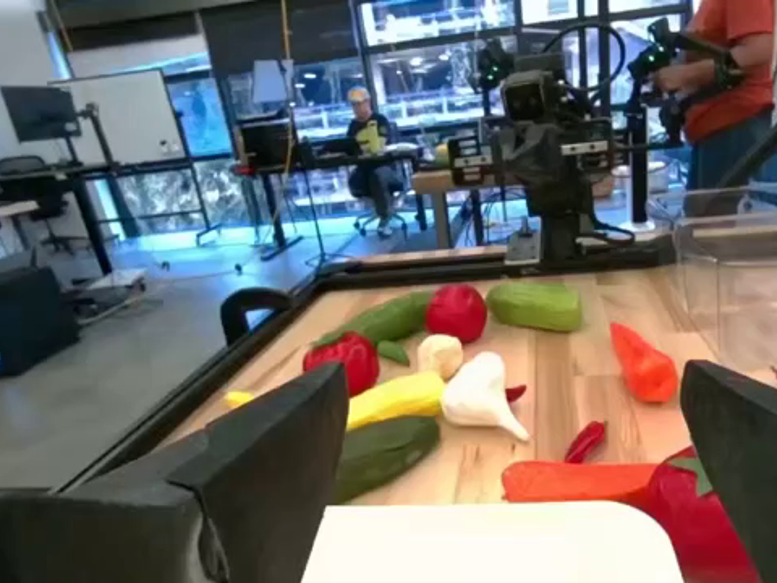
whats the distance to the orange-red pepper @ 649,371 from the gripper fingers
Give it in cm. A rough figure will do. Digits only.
34
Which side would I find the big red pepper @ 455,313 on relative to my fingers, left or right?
left
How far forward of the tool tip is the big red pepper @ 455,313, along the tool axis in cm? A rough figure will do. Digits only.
41
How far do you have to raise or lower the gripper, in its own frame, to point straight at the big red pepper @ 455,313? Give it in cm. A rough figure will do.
down by 15
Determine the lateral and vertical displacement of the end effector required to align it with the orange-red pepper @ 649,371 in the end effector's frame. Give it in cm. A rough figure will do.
right by 14 and down by 14
